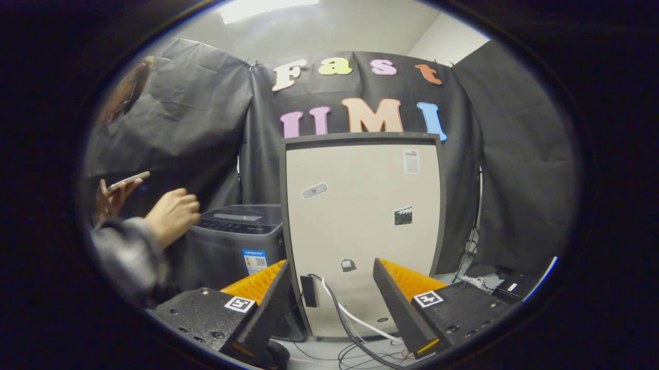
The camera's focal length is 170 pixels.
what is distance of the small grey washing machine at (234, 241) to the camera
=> 14.0 inches
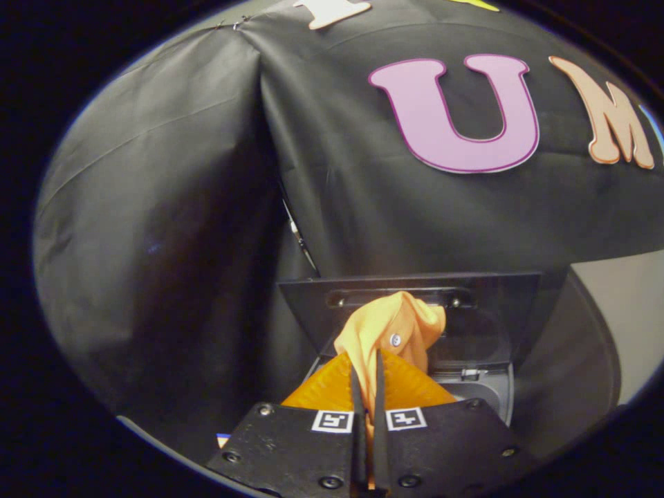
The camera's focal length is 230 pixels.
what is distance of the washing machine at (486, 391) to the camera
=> 9.0 inches
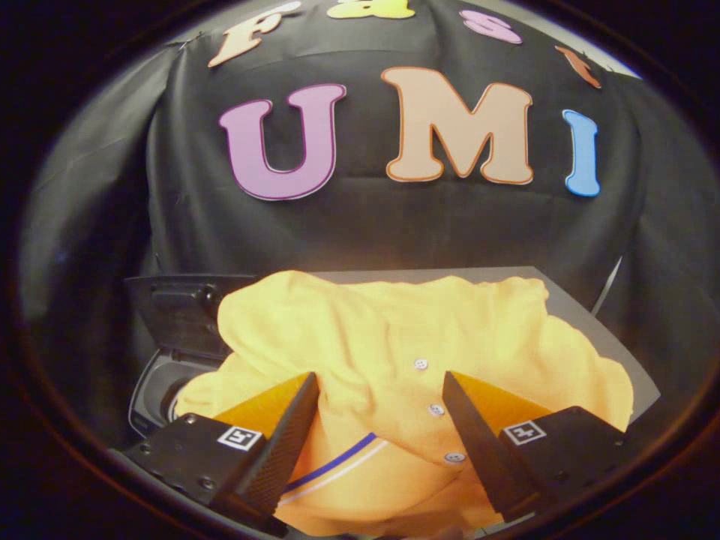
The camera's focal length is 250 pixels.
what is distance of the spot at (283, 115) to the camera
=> 16.4 inches
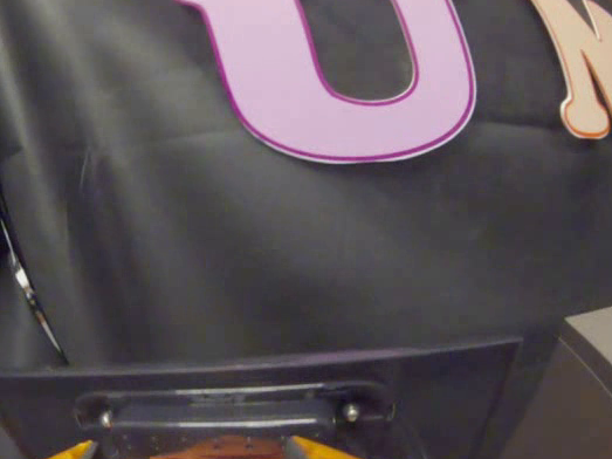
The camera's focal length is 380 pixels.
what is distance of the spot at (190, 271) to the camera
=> 16.5 inches
